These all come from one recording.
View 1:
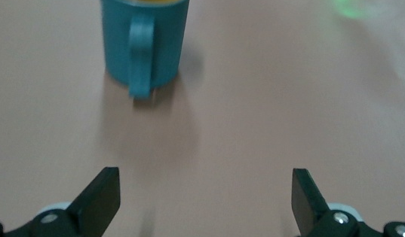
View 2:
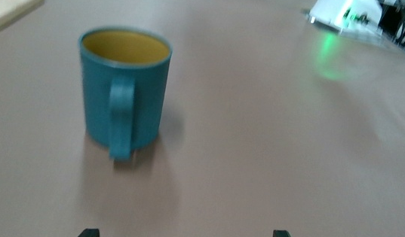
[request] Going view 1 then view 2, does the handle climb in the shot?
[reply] No.
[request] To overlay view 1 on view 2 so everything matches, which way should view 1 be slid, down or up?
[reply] Down.
